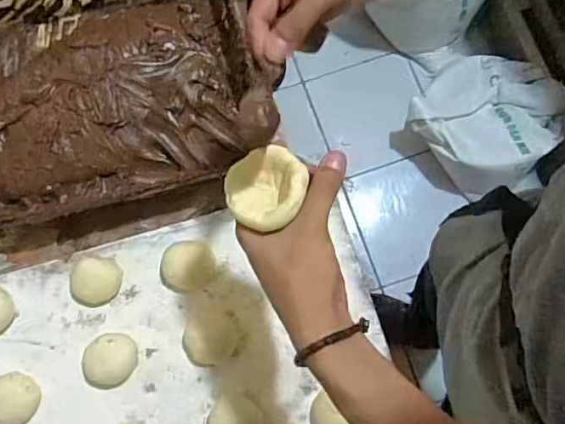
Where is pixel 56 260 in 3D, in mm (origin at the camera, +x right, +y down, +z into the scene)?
(-262, 56, 628)

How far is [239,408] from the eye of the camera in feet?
2.001

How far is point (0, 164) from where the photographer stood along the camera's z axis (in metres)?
0.640

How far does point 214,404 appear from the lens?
609 millimetres

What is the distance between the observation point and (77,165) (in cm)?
64.8

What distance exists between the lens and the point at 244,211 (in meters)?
0.402

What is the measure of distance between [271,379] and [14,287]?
31.1 centimetres

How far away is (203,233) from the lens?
2.060ft

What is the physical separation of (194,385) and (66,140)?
1.059 feet

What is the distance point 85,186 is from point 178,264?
0.151 meters

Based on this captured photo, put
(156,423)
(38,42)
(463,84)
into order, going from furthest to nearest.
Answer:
(38,42) > (156,423) > (463,84)

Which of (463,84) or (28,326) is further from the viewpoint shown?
(28,326)

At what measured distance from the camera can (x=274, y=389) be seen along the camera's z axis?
2.024 ft

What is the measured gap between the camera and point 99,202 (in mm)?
651

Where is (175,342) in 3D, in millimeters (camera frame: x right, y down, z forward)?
(-120, 146, 617)

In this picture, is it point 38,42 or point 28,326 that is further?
point 38,42

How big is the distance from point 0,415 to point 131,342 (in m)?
0.151

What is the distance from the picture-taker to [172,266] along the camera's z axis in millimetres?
623

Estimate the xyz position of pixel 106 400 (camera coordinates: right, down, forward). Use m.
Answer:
(-0.192, 0.205, 0.601)

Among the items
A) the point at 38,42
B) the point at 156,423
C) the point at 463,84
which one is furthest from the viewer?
the point at 38,42

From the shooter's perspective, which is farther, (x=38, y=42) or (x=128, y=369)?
(x=38, y=42)

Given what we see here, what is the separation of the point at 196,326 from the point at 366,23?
383 millimetres

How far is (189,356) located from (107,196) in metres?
0.212
